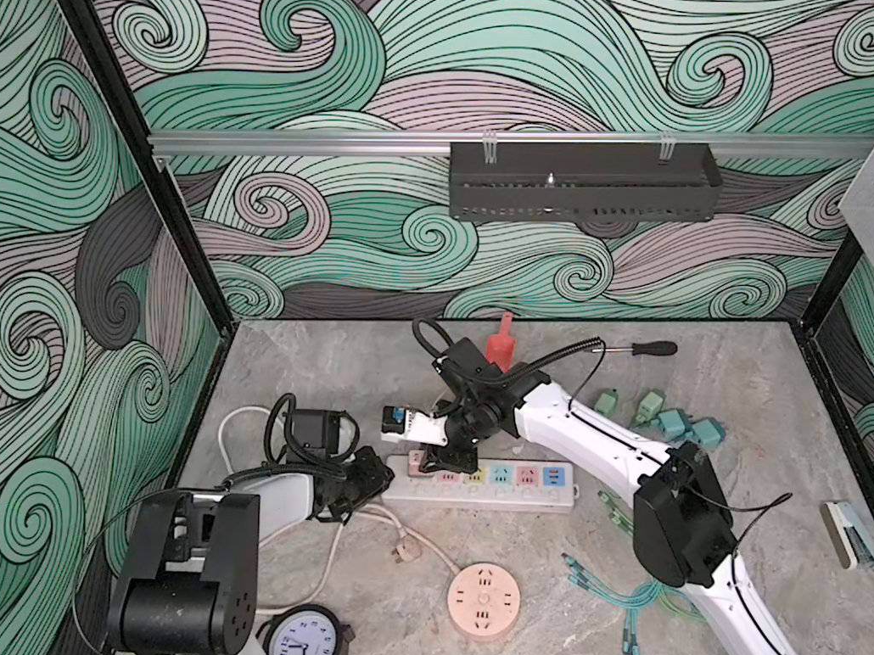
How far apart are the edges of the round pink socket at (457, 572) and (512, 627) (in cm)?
10.4
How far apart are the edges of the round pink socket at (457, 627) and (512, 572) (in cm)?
10.4
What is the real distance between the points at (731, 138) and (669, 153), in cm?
11.4
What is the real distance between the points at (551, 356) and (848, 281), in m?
0.794
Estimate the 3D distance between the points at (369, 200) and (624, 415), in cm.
58.6
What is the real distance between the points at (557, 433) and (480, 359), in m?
0.167
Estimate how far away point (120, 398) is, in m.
0.942
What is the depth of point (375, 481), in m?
0.875
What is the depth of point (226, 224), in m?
1.105
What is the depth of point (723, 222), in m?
1.105
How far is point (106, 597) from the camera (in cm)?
90.4
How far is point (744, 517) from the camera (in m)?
0.966
